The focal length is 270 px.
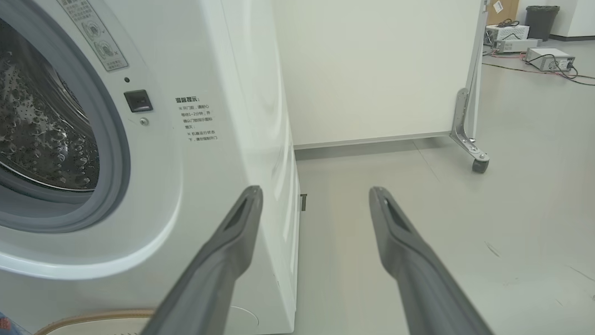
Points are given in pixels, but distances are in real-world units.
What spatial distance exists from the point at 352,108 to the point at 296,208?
40.5cm

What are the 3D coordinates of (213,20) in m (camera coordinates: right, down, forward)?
(-0.070, -0.122, 0.229)

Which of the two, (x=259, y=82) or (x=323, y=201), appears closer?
(x=259, y=82)

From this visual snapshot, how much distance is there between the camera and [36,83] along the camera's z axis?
0.557m

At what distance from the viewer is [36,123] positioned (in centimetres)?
54.3

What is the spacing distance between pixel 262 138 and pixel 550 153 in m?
1.039

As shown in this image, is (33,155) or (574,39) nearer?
(33,155)

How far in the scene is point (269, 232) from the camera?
366 mm

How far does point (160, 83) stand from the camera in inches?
9.62

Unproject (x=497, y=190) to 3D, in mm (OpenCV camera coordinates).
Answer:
(575, 66, 768)

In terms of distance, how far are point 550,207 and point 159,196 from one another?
0.899m

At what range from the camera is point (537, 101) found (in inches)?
49.57

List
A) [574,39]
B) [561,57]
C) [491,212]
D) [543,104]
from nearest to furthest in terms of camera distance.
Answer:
[491,212] < [543,104] < [561,57] < [574,39]

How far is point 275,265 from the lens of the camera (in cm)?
38.7

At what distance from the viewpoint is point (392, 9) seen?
750 mm

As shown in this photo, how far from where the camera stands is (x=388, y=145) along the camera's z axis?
1069mm

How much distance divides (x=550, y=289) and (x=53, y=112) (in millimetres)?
1076

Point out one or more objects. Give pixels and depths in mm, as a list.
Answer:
- white wheeled partition (383,53): 810 mm
